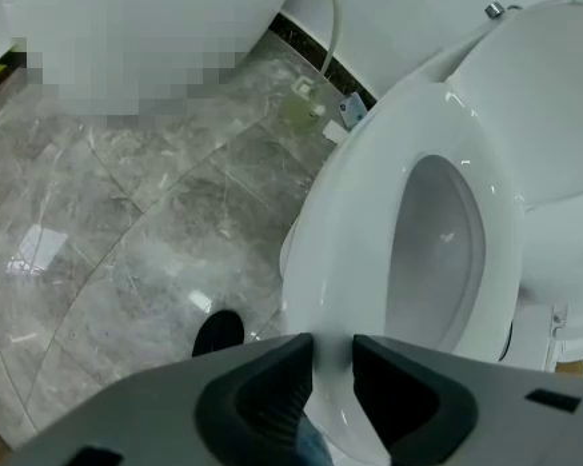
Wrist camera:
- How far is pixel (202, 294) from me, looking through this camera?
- About 46.1 cm.
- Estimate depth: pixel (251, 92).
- Roughly 59.4 cm.
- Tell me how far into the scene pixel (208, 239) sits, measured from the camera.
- It's about 48.8 cm away.
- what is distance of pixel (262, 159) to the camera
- 56.3 cm, roughly.
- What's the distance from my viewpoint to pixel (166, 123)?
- Approximately 50.2 cm.
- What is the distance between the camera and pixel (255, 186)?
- About 54.4 cm.
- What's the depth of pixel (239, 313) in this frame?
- 47.8 cm, roughly.
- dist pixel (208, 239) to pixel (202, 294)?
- Straight line: 13.1 cm.
